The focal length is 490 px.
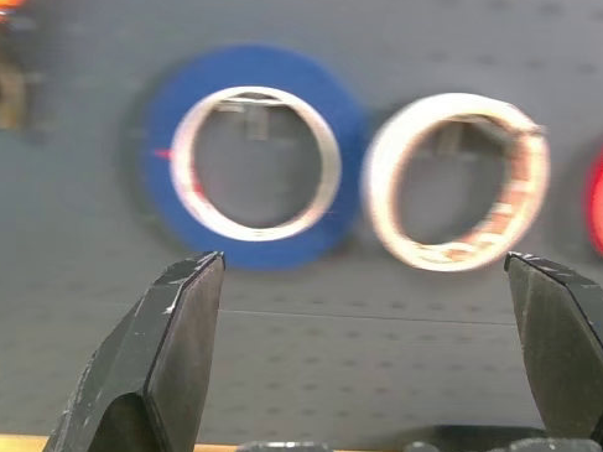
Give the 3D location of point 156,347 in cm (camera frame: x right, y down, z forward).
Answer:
(-2.5, 2.1, 8.4)

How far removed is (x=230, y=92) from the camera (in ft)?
0.675

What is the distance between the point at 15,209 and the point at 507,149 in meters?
0.236

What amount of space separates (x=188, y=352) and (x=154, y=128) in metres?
0.140

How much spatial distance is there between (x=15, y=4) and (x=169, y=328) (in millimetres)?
183

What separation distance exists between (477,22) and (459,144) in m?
0.051

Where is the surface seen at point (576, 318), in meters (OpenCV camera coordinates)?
(0.053, 0.018, 0.090)

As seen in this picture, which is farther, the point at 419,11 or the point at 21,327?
the point at 21,327

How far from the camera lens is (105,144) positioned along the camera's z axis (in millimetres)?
228

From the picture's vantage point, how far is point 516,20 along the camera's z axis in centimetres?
19.9

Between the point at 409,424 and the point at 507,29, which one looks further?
the point at 409,424

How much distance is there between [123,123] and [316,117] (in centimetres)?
8.7

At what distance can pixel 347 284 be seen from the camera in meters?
0.254

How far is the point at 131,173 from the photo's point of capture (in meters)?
0.233

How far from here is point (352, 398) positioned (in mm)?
286

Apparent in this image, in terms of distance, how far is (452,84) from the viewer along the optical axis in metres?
0.211

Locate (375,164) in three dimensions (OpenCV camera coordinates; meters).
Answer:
(0.031, -0.026, 0.201)

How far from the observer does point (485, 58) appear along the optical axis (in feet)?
0.675

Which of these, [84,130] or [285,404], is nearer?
[84,130]

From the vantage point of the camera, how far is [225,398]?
0.946 feet

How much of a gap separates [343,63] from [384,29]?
2.2 cm
